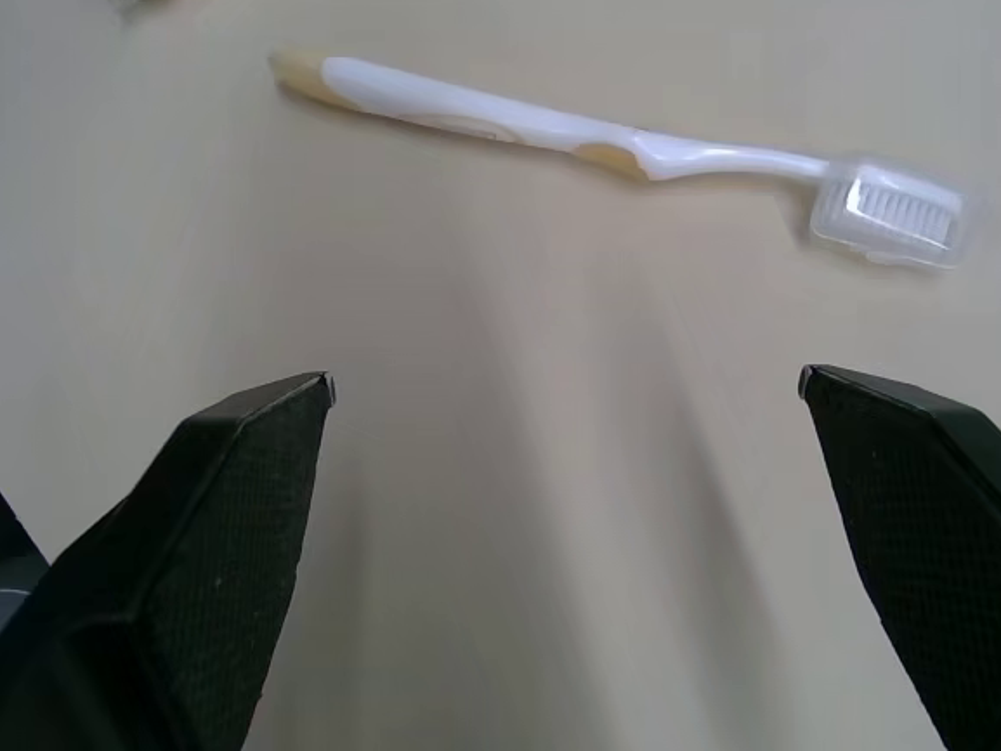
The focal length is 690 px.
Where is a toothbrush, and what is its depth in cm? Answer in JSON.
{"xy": [588, 134], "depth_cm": 16.7}
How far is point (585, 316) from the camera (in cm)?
16.3
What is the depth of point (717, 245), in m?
0.17
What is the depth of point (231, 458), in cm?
6.9
